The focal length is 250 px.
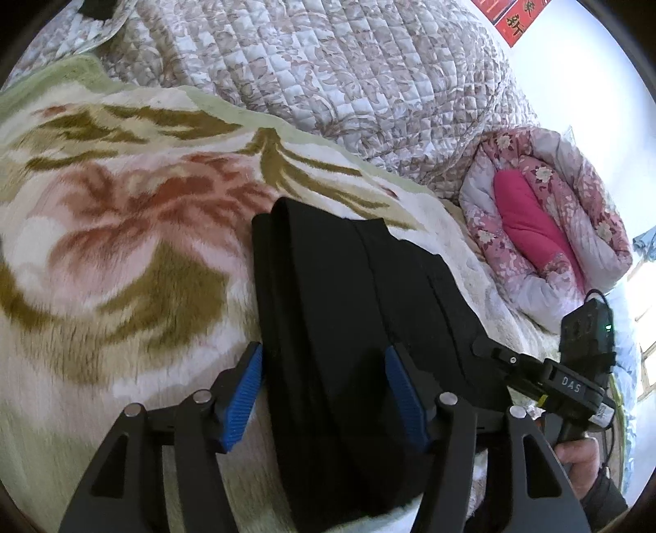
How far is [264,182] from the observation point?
0.229 meters

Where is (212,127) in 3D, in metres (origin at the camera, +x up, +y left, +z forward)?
(0.193, 0.140, 0.249)

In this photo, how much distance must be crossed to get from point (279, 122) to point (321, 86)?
4.56 inches

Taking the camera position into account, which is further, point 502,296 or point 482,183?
point 482,183

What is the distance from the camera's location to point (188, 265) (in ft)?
0.417

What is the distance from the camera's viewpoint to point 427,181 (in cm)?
55.9

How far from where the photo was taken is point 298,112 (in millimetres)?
365

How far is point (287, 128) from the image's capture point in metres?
0.332

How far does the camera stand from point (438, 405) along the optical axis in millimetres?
70

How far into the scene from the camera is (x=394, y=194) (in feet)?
1.291

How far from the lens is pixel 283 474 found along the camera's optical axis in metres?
0.086

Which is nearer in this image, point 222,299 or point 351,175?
point 222,299

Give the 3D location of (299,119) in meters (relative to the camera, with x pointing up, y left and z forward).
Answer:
(0.285, 0.044, 0.374)

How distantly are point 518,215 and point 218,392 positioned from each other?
24.22 inches

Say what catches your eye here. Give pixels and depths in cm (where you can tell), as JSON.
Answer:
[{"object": "quilted beige bedspread", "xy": [328, 82], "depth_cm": 34.1}, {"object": "rolled pink floral quilt", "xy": [545, 213]}, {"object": "floral fleece blanket", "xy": [123, 246], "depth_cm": 11.7}]

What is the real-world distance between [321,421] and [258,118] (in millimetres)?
380

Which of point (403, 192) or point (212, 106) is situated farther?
point (403, 192)

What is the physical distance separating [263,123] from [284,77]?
115 millimetres
